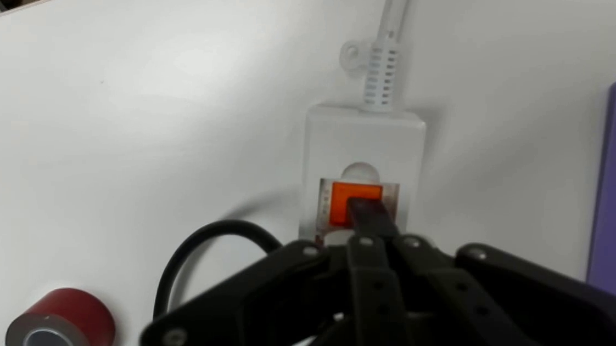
Of the pair the spot at (307, 130) and the spot at (37, 171), the one farther out is the spot at (37, 171).
As the crow flies, the spot at (46, 205) to the spot at (307, 130) is 6.3 in.
Of the spot at (72, 192) and the spot at (337, 250), the camera is closer to the spot at (337, 250).
In this image, the depth of the spot at (247, 197) is roughly 8.4 in.
A string stretched from the spot at (247, 197) to the spot at (32, 175) would measure 4.7 in.
